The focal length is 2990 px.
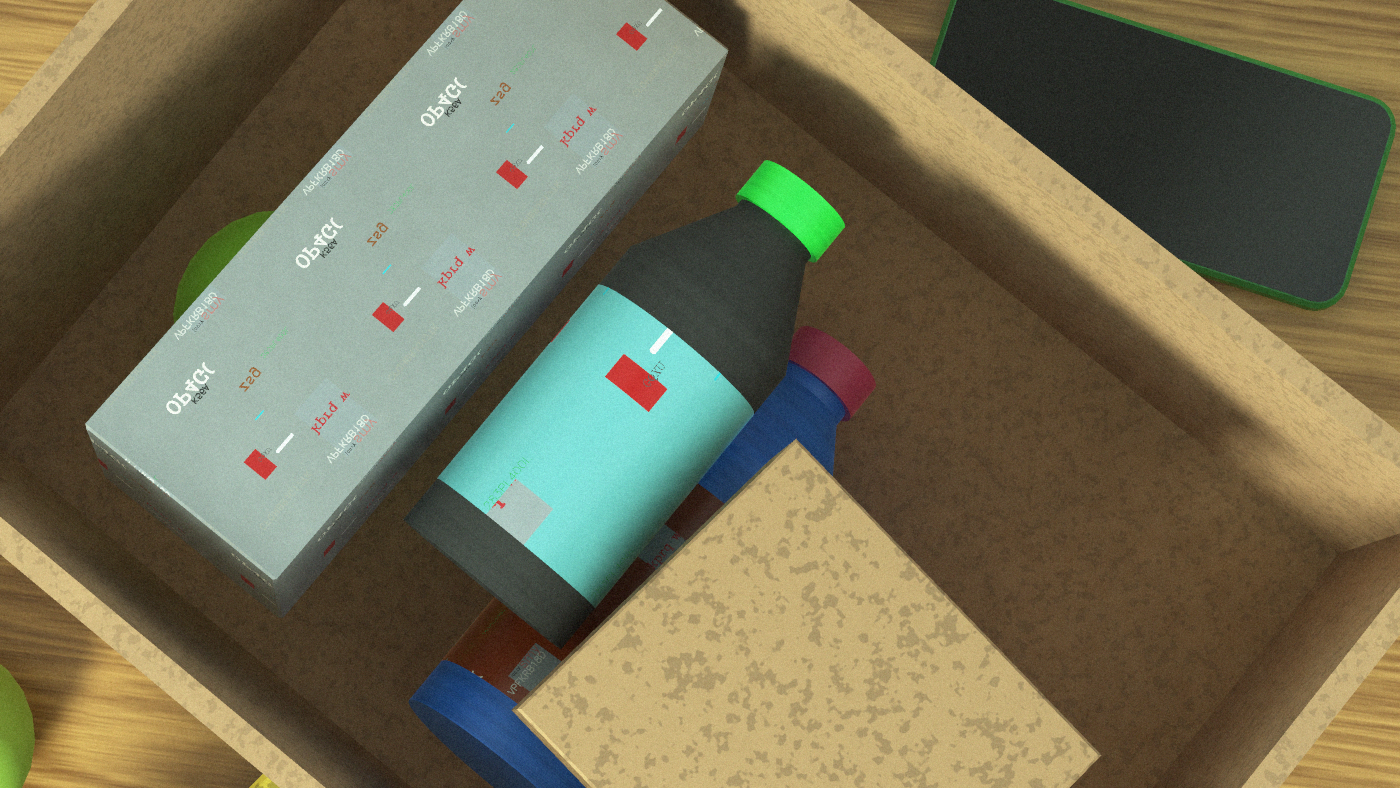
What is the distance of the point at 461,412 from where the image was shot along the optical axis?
970 mm

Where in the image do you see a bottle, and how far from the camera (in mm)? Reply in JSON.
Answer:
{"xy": [629, 406], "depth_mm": 822}

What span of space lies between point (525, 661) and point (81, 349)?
0.211m

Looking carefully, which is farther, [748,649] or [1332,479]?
[1332,479]

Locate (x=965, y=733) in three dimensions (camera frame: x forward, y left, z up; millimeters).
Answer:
(795, -71, -90)

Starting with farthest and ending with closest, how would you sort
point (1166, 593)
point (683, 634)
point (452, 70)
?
point (1166, 593) > point (452, 70) > point (683, 634)

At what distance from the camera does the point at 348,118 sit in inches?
38.65

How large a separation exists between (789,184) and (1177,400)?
159 millimetres

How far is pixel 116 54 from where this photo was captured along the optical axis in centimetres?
83.5

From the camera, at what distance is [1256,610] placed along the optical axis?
956 mm

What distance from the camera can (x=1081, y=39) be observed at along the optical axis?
974mm

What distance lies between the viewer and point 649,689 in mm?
790

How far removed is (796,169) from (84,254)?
9.04 inches

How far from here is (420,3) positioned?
98.6 cm

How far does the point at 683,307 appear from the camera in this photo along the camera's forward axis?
2.711 feet

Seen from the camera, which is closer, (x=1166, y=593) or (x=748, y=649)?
(x=748, y=649)

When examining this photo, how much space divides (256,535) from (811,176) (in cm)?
24.8

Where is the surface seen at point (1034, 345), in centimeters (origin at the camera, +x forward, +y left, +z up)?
(96.8, -10.8, 1.6)
